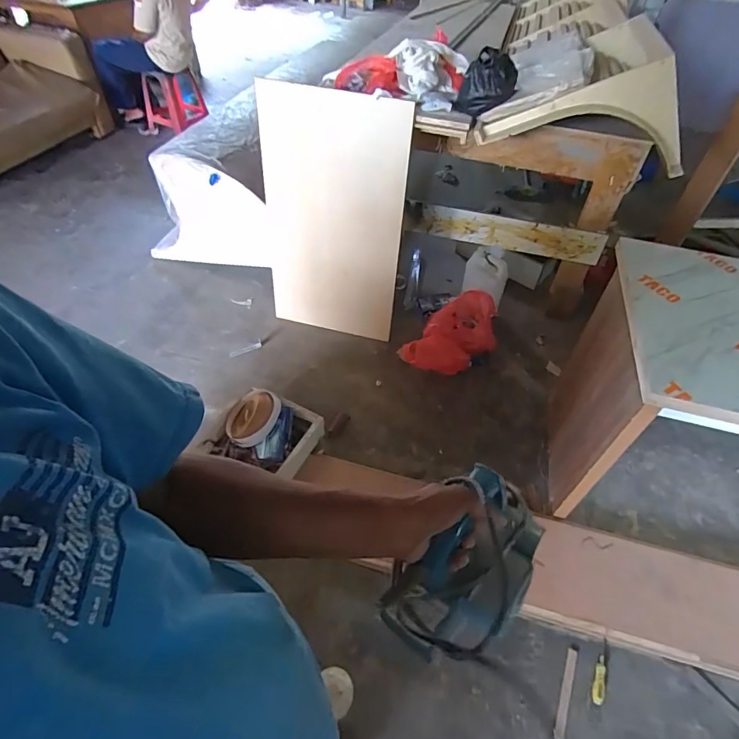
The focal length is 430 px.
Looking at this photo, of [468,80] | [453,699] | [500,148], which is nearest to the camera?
[453,699]

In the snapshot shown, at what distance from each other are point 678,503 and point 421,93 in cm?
173.3

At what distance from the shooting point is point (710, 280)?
1128 mm

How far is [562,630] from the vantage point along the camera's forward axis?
125.4cm

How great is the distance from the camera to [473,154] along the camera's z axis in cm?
170.7

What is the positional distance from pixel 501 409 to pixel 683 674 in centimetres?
94.9

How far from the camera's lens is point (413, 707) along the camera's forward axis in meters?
1.166

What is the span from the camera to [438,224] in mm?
1949

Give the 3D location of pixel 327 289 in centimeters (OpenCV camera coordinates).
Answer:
(-21.2, -42.7, 223.8)

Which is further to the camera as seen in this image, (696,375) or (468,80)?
(468,80)

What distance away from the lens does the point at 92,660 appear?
7.73 inches

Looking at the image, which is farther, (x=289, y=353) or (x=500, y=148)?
(x=289, y=353)

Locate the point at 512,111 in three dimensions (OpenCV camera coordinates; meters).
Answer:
(0.475, -0.857, 1.339)

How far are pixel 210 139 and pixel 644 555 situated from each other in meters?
2.463

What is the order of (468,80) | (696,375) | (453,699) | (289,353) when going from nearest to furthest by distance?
(696,375)
(453,699)
(468,80)
(289,353)

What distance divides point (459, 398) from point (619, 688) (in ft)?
3.324

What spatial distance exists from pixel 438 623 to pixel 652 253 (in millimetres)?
1222

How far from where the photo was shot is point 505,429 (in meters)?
1.725

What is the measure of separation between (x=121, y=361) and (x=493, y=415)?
5.387ft

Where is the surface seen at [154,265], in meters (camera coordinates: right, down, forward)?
(-1.186, -0.589, 2.451)

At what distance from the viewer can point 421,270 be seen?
2.362 meters

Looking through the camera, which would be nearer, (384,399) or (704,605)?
(704,605)

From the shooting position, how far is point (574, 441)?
1.425 meters
